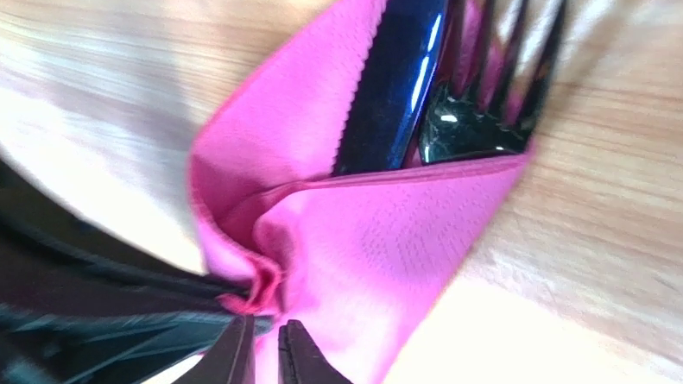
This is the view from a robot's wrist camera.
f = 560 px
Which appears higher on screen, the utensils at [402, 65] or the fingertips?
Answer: the utensils at [402, 65]
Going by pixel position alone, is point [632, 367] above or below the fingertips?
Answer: below
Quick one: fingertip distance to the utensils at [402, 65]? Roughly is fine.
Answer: about 7 cm
